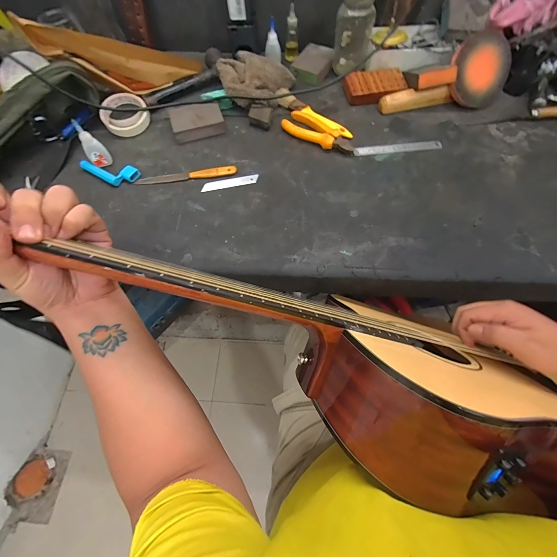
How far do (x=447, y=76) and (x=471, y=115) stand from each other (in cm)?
9.7

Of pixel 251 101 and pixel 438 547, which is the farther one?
pixel 251 101

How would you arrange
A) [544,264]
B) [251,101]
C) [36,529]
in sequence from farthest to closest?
[36,529] > [251,101] > [544,264]

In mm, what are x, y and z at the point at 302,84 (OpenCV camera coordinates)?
(53, -433, 616)

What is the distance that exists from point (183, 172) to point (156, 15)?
1.351 ft

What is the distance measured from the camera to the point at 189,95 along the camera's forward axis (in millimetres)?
584

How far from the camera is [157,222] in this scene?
47.3cm

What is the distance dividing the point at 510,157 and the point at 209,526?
70.7 cm

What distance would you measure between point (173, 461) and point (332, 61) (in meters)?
0.790

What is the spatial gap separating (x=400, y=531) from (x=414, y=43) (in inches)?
32.94

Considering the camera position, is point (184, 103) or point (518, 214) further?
point (184, 103)

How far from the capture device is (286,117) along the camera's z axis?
0.564m

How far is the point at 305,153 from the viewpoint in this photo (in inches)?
20.85

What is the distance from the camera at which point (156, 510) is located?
245 millimetres

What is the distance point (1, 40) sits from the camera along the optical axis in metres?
0.627

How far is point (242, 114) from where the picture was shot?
57.4 cm

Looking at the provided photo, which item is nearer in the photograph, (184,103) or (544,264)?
(544,264)

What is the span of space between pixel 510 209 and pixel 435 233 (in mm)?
151

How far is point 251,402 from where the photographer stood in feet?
3.454

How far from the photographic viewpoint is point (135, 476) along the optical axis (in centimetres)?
28.3

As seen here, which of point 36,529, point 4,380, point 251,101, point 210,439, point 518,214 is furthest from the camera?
point 36,529

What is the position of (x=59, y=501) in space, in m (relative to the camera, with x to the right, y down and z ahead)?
(-0.738, 0.751, 0.932)

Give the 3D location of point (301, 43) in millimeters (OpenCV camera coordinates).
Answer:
(54, -549, 645)
